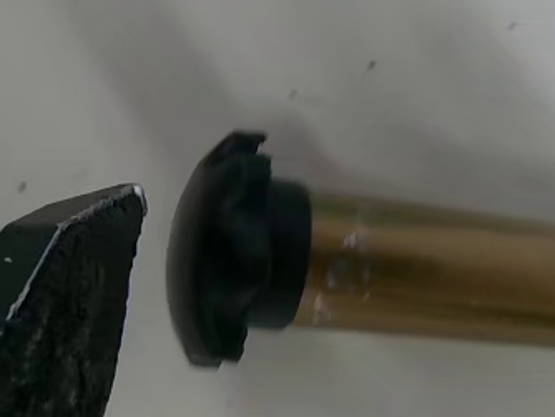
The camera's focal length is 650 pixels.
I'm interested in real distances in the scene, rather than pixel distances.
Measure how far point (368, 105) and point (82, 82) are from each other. 7.7 cm.
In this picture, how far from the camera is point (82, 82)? 16.4 cm.
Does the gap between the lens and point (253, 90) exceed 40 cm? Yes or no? No.
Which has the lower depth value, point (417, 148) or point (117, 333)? Point (117, 333).
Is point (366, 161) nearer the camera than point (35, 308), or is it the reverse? Point (35, 308).
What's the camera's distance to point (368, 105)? 18.0 cm.
